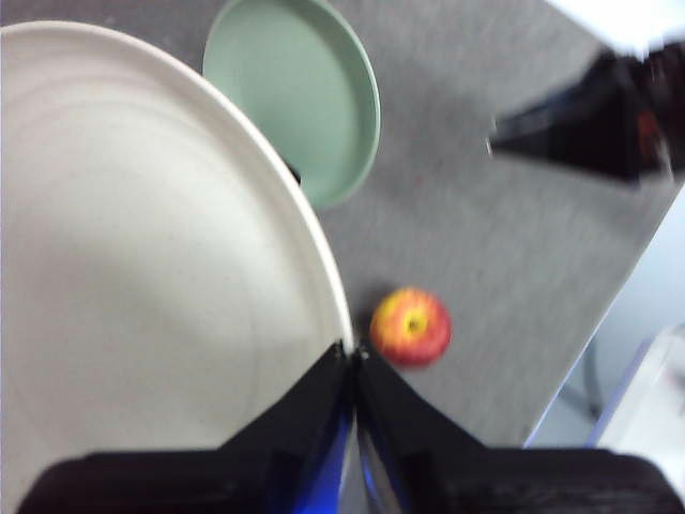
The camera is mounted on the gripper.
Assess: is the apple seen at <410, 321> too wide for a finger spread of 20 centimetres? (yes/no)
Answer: no
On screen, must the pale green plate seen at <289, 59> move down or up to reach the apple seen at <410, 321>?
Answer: down
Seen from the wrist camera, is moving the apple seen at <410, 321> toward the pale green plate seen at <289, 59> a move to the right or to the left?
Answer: left
